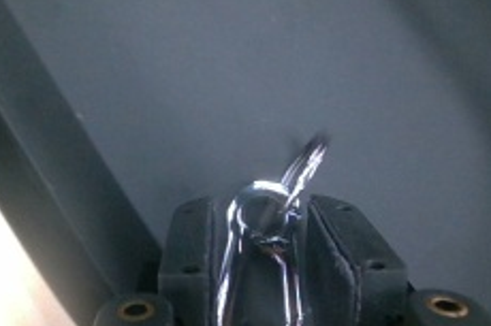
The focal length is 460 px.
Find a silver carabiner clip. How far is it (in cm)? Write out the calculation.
Pixel: (263, 207)
Edges: (226, 243), (296, 253)
Size in pixels = √((296 - 226)² + (253 - 243)²) = 71 px
Real size ≈ 1.6 cm
Depth = focal length · real size / size in pixels = 460 · 1.6 / 71 = 10.4 cm
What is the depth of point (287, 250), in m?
0.11
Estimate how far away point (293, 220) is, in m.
0.11
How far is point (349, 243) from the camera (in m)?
0.08
